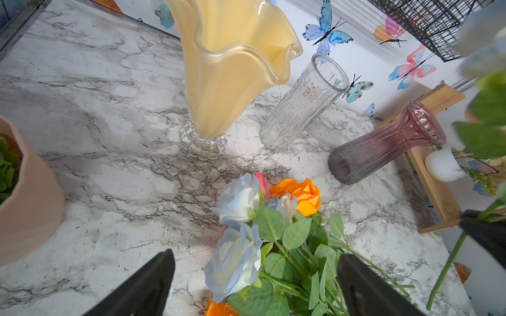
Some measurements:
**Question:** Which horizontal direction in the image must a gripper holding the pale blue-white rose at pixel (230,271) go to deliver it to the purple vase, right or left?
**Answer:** right

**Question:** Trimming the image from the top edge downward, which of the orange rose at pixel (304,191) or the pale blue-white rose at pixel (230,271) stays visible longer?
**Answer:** the pale blue-white rose

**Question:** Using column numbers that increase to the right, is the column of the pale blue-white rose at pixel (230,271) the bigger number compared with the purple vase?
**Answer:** no

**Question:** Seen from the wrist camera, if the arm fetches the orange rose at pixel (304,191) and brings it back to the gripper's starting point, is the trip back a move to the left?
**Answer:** yes

